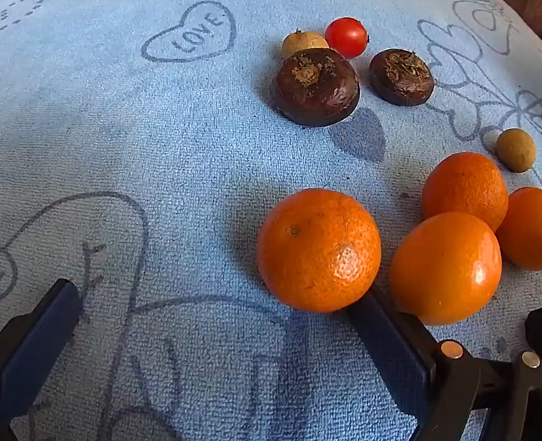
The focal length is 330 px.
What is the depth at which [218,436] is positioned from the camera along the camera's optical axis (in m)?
0.084

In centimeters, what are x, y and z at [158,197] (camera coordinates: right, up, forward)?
(-4.4, 0.9, 12.5)

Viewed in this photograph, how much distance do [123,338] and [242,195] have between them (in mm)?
71

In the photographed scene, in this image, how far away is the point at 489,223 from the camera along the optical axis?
0.360 feet

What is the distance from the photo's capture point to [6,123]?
131 millimetres

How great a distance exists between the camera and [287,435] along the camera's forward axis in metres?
0.087

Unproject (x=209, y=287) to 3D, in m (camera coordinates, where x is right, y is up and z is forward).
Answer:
(-0.020, -0.023, 0.110)

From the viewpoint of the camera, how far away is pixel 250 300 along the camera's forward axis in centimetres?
11.0

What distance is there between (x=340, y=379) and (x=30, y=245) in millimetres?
126

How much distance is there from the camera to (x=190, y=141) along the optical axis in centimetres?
14.1

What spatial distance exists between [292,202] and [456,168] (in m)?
0.070

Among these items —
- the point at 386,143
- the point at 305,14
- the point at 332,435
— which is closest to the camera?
the point at 332,435

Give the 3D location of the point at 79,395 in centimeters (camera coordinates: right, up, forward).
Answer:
(-5.8, -5.9, 8.2)

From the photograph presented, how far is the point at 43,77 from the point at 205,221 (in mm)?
144

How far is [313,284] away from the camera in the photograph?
0.293 ft

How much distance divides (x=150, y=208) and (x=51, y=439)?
3.76 inches

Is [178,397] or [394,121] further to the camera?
[394,121]

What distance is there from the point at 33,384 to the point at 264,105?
0.152m

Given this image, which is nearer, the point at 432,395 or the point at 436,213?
the point at 432,395

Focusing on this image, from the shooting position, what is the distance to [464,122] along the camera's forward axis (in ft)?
0.569

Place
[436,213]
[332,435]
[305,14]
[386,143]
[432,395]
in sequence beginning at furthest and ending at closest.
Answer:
[305,14] → [386,143] → [436,213] → [332,435] → [432,395]

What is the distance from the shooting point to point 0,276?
95mm

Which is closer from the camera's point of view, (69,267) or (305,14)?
(69,267)
